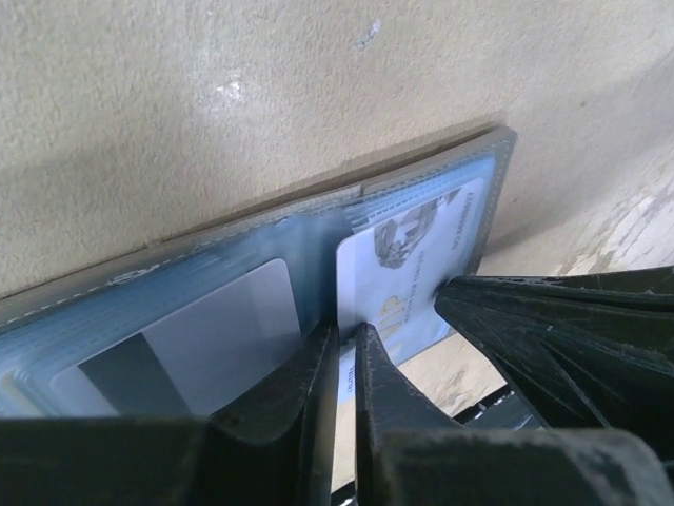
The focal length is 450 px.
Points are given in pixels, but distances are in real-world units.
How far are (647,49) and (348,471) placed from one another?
0.791 ft

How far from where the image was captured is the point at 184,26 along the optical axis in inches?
3.26

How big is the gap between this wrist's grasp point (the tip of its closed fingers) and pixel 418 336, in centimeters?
4.5

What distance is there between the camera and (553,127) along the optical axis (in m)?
0.158

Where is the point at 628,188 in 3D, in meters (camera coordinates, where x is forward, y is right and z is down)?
(0.223, 0.152, -0.034)

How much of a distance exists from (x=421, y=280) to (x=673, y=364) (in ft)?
0.250

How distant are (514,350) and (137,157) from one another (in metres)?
0.129

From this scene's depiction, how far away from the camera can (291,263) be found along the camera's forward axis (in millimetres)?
121

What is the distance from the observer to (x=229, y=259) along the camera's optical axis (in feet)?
0.362

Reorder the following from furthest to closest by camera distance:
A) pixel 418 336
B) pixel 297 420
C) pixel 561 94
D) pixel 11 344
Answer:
pixel 418 336 → pixel 561 94 → pixel 11 344 → pixel 297 420

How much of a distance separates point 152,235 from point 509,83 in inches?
4.25

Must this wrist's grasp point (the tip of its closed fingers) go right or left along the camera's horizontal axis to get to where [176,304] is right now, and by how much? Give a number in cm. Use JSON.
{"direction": "left", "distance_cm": 4.1}

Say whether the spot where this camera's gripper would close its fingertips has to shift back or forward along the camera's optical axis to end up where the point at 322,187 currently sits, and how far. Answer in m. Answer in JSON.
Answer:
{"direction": "back", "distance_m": 0.028}

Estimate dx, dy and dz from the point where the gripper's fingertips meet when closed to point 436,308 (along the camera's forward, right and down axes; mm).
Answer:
(20, 34, -5)

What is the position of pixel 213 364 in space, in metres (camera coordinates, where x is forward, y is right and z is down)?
(0.123, -0.033, 0.030)

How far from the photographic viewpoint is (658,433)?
0.412 ft

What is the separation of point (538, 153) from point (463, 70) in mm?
59

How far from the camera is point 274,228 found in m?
0.114

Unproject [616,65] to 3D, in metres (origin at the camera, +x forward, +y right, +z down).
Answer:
(0.156, 0.101, -0.068)

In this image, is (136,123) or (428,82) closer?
(136,123)

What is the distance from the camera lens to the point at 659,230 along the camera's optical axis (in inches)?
11.56

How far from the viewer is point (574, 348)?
134 millimetres

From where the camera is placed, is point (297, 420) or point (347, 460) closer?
point (297, 420)

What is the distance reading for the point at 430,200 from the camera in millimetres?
134

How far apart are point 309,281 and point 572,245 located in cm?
16.5

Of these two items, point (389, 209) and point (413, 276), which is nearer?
point (389, 209)

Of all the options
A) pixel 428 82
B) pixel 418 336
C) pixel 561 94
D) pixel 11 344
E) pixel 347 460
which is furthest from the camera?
pixel 347 460
